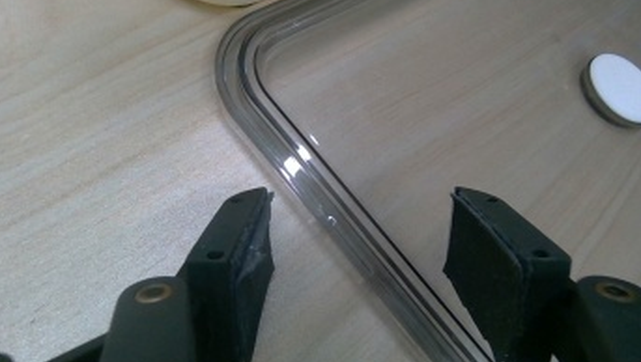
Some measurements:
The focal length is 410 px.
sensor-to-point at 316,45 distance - 14.6 cm
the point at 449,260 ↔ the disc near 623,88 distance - 14.4 cm
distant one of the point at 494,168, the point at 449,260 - the point at 494,168
